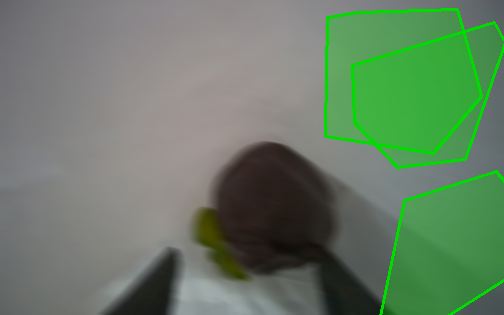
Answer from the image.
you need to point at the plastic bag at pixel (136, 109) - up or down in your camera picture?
Go up to aim at the plastic bag at pixel (136, 109).

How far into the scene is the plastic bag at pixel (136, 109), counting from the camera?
Approximately 177 mm.

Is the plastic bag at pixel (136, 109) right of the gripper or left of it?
Left, that's it.

